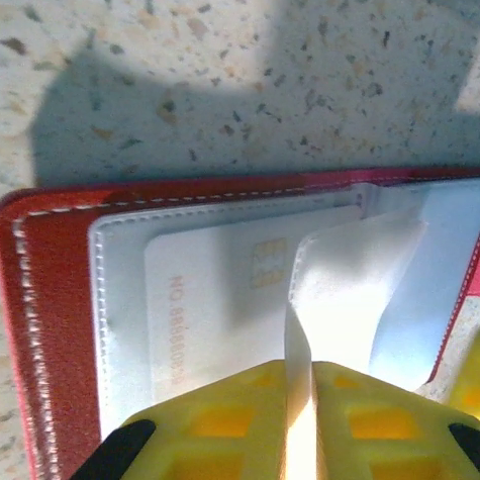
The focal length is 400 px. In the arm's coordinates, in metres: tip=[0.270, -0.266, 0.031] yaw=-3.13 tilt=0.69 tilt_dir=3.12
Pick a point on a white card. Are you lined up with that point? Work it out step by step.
White card: at (205, 308)
Going straight down, the gripper lands at: (269, 350)
Error right in the image ≈ -0.016 m
Error up in the image ≈ 0.021 m
Image right, in the arm's axes = (cos(yaw), sin(yaw)) = (cos(-3.13), sin(-3.13)) = (-1.000, -0.012)
Image up, in the arm's axes = (-sin(yaw), cos(yaw)) = (0.012, -1.000)
Move = error right × image right + error up × image up = -0.016 × (-1.000, -0.012) + 0.021 × (0.012, -1.000) = (0.016, -0.021) m
Goal = tip + move = (0.270, -0.266) + (0.016, -0.021) = (0.286, -0.287) m
Length of the move = √(0.016² + (-0.021)²) = 0.026 m
Lined up (within 0.02 m)? 0.026 ≥ 0.02, so no
